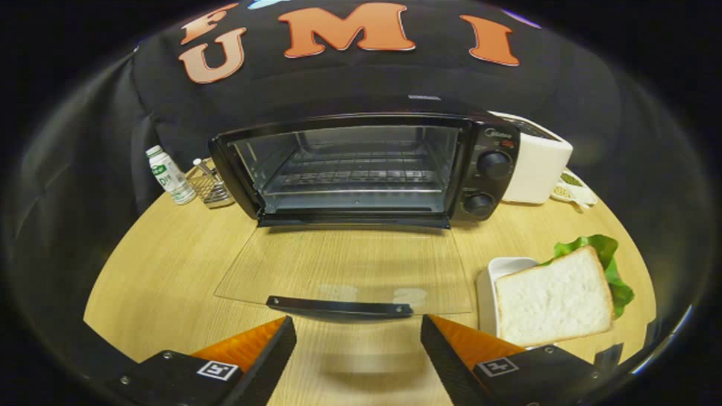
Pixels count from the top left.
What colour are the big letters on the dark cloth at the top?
Orange
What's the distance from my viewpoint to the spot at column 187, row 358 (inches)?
2.4 in
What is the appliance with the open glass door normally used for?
Toasting, baking or heating food
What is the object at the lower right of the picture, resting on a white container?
It is a slice of white bread.
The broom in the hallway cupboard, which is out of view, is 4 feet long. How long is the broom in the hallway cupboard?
4 feet
